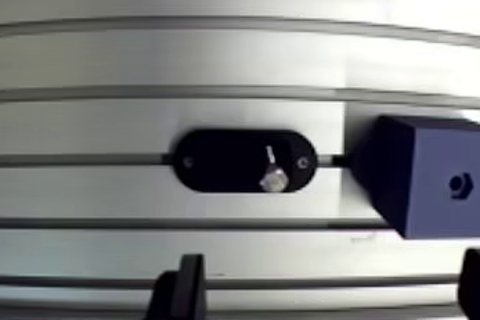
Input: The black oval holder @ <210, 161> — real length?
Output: 11 cm.
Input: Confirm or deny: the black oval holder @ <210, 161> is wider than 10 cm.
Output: No.
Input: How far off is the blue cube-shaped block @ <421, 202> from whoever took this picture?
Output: 33 cm.
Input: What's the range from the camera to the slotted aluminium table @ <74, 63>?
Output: 36 cm.
